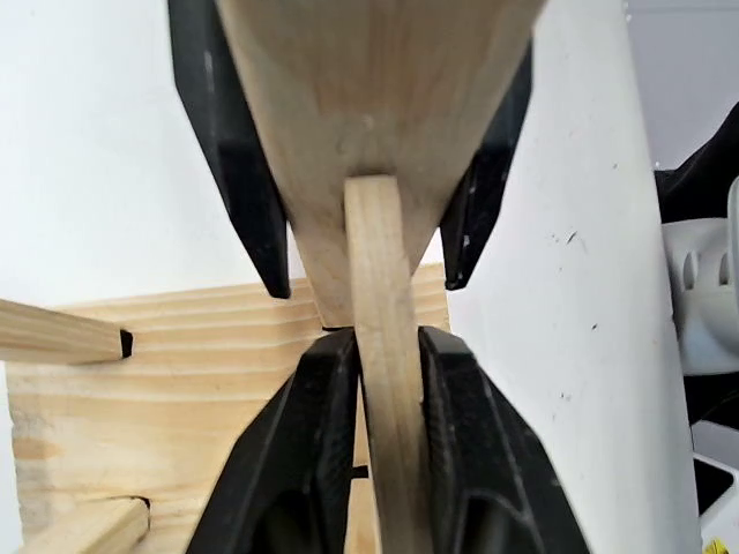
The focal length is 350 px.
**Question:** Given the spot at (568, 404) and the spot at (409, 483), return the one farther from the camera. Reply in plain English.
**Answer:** The spot at (568, 404), by depth.

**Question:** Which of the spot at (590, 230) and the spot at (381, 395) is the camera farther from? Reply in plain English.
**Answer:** The spot at (590, 230) is deeper.

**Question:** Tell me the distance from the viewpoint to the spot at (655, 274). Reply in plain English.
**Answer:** 221 millimeters or so.

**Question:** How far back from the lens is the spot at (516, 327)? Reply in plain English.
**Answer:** Approximately 212 millimeters.

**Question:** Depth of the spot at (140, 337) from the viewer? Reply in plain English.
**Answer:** Its depth is about 187 millimeters.

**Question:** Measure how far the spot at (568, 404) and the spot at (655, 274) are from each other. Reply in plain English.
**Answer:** Close to 100 millimeters.

